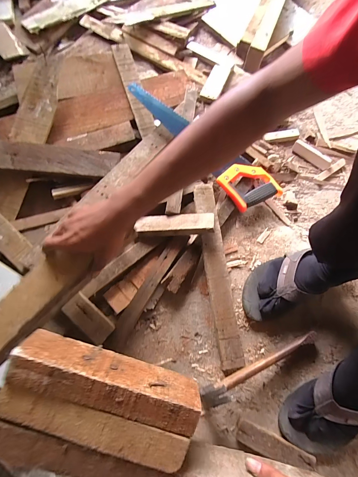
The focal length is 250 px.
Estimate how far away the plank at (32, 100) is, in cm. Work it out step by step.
Opposite edges: (51, 55), (27, 142)
Real size ≈ 21.9 cm
Apparent size = √((51 − 27)² + (142 − 55)²) = 90 px
Depth = focal length × real size ÷ apparent size = 250 × 21.9 ÷ 90 = 60.8 cm
